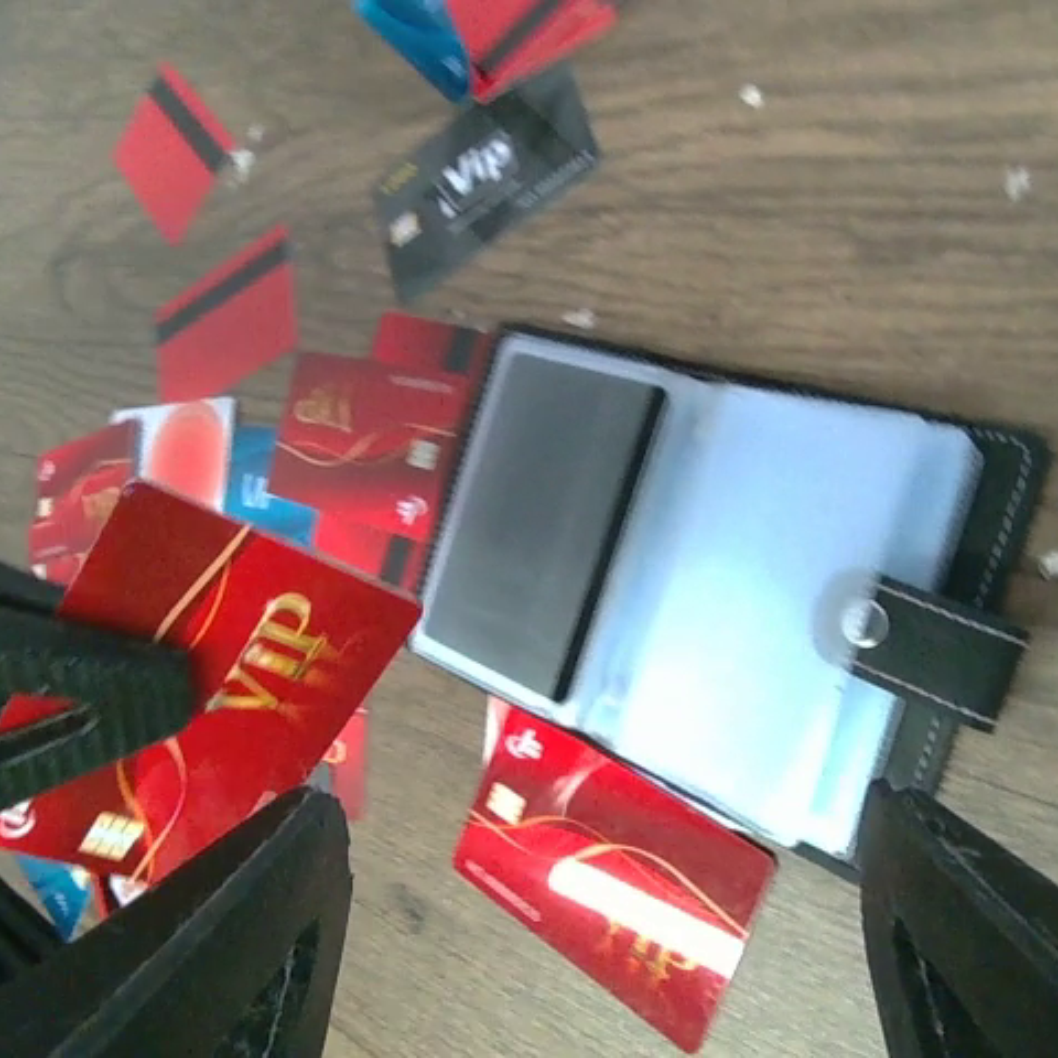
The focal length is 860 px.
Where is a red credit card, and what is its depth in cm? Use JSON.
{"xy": [292, 638], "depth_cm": 15.2}
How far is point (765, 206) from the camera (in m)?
0.224
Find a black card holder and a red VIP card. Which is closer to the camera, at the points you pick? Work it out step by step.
Black card holder: at (1017, 452), depth ≈ 18.1 cm
Red VIP card: at (609, 869), depth ≈ 22.2 cm
Depths: 18.1 < 22.2
Answer: black card holder
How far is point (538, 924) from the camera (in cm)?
23.2
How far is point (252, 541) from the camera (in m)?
0.141
